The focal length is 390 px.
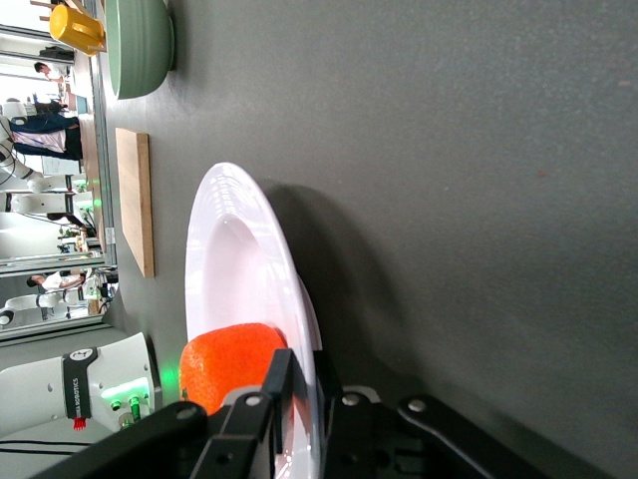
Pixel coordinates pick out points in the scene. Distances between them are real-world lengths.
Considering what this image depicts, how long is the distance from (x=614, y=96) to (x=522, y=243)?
0.137 feet

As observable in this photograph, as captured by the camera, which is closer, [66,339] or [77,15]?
[77,15]

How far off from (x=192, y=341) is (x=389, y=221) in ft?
0.415

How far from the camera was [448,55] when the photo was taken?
0.126 meters

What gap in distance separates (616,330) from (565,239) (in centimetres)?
2.5

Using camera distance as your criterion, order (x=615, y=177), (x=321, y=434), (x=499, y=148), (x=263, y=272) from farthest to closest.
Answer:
(x=263, y=272), (x=321, y=434), (x=499, y=148), (x=615, y=177)

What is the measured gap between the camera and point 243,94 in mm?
268

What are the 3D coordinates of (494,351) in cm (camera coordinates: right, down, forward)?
(5.4, 3.5, 12.1)

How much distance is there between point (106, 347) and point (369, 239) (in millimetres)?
754

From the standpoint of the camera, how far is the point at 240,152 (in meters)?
0.281

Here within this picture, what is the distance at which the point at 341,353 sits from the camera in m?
0.192

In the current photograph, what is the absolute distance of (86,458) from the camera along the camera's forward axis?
0.092 m

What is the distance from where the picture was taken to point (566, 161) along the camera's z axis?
9.8cm

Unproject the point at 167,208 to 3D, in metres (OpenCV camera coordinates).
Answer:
(-0.208, -0.044, 0.516)

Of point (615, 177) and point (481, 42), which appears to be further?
point (481, 42)

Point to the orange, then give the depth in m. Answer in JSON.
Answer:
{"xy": [225, 364], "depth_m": 0.195}

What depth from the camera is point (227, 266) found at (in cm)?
26.9

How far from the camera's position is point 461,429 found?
10.2cm

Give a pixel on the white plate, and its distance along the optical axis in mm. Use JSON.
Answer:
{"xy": [229, 288], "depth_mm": 277}
